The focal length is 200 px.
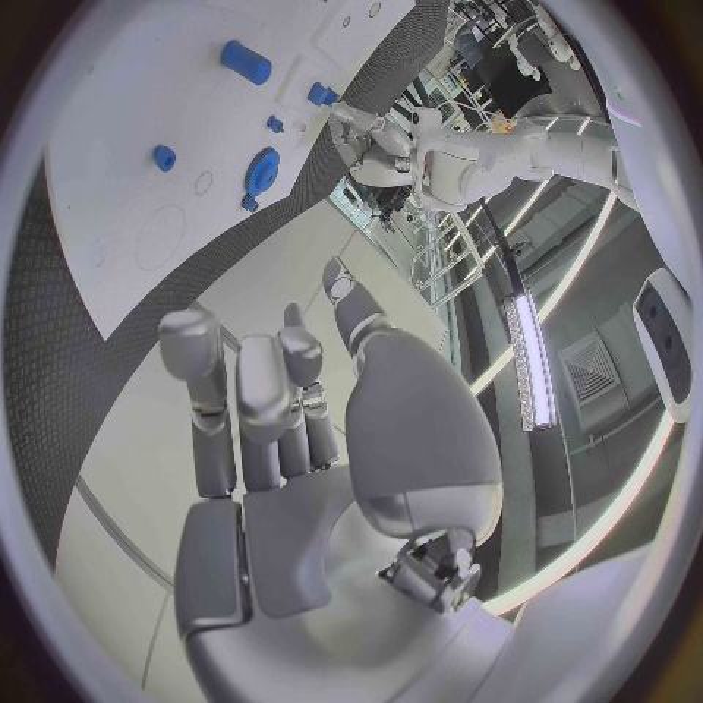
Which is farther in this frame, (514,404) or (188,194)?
(514,404)

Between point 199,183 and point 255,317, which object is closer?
point 199,183

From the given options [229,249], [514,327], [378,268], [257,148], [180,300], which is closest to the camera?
[257,148]

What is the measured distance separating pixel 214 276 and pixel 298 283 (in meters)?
1.020

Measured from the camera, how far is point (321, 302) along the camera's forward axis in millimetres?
1391

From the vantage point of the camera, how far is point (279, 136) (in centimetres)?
20.4

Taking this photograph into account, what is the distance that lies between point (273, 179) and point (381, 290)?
53.90 inches

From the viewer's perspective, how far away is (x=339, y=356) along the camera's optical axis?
4.916ft

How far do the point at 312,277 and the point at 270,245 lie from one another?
34.4cm

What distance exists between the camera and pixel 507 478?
4.893 feet

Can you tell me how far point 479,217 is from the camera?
10.262 ft

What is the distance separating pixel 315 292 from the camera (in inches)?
53.90

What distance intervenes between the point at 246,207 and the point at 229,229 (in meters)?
0.049

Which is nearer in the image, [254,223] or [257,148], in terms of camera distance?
[257,148]

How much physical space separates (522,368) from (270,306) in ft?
4.338

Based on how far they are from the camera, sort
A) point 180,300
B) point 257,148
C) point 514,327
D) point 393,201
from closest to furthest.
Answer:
point 257,148 → point 180,300 → point 514,327 → point 393,201

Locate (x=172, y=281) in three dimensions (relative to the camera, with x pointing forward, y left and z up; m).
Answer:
(0.204, 0.237, 0.077)

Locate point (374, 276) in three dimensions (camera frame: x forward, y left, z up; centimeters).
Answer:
(149.2, -22.6, 47.5)

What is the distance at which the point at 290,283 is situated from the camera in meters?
1.284

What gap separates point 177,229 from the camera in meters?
0.156

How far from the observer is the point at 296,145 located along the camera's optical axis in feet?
0.846

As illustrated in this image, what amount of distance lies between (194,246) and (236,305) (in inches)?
39.87

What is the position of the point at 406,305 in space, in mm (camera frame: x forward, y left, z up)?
(1621, -521, 318)
